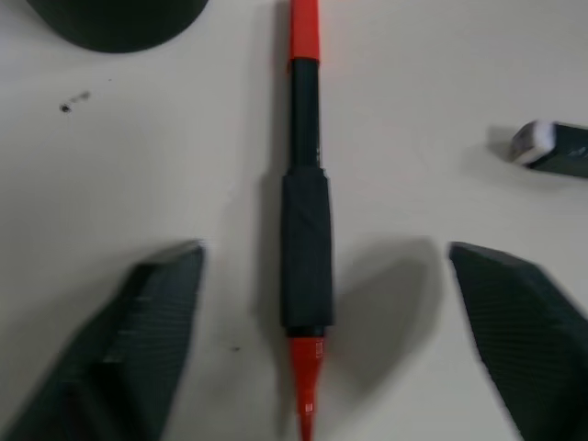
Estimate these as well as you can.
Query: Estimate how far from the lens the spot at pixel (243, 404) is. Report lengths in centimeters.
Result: 9 cm
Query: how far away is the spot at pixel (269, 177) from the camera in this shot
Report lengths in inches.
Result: 4 in
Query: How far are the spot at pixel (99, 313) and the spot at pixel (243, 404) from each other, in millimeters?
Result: 45 mm
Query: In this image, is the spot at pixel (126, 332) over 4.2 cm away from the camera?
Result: Yep
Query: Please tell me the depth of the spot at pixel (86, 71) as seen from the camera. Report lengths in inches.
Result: 4 in
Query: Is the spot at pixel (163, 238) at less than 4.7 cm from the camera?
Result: Nope
